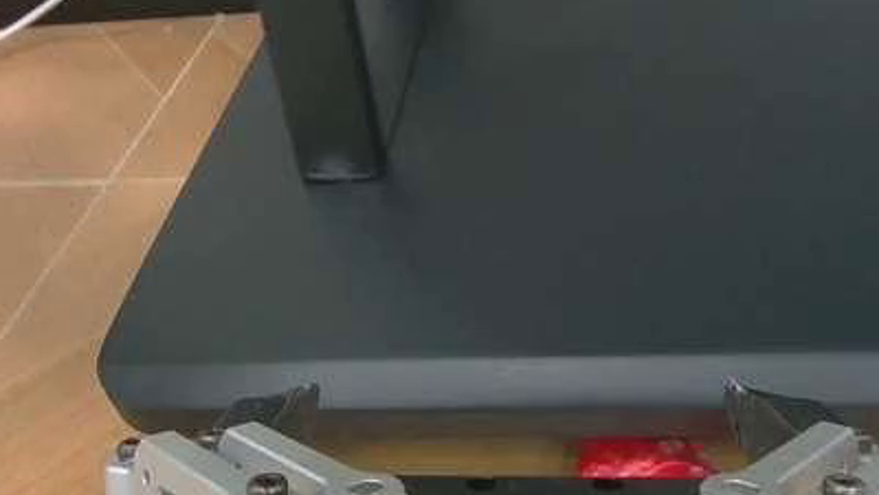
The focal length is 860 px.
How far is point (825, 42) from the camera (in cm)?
44.9
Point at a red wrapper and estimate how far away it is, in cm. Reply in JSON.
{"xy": [644, 454], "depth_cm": 34.3}
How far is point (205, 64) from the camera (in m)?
0.708
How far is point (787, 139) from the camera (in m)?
0.397
